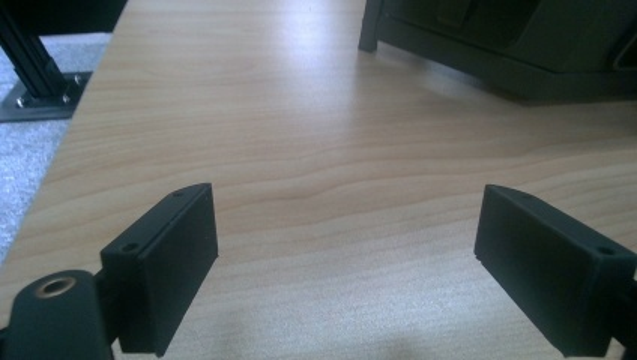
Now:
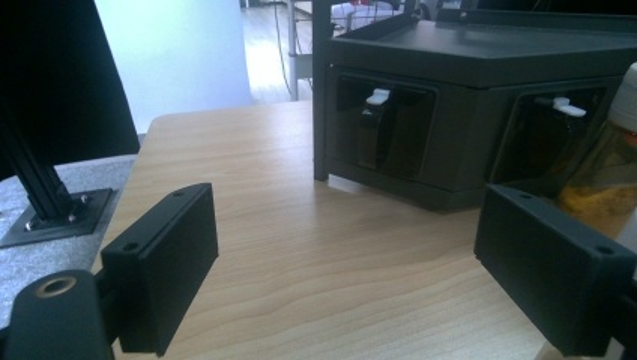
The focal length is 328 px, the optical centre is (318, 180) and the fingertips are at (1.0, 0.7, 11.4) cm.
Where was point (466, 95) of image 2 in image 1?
out of view
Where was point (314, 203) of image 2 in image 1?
[358, 76]
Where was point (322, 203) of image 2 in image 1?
[368, 77]
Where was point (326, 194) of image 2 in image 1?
[374, 67]
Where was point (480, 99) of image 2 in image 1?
out of view
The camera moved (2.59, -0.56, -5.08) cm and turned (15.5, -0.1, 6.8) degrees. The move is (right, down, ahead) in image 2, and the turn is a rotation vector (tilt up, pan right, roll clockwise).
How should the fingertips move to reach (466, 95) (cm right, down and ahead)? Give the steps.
Same point in image 1: out of view, so can't triangulate
Depth ≈ 20.4 cm
Right of the camera = (x − centre x) × depth / focal length = (466 − 318) × 20.4 / 328 = 9.2 cm
Down from the camera = (y − centre y) × depth / focal length = (95 − 180) × 20.4 / 328 = -5.3 cm
From the fingertips = (right, down, depth) − fingertips = (9.2, -5.3, 20.4) − (1.0, 0.7, 11.4) = (8.2, -6.0, 9.0) cm
Is that point where the fingertips would close? no
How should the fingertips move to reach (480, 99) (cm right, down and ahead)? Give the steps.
Same point in image 1: out of view, so can't triangulate
Depth ≈ 20.2 cm
Right of the camera = (x − centre x) × depth / focal length = (480 − 318) × 20.2 / 328 = 10.0 cm
Down from the camera = (y − centre y) × depth / focal length = (99 − 180) × 20.2 / 328 = -5.0 cm
From the fingertips = (right, down, depth) − fingertips = (10.0, -5.0, 20.2) − (1.0, 0.7, 11.4) = (9.0, -5.7, 8.8) cm
Is that point where the fingertips would close? no
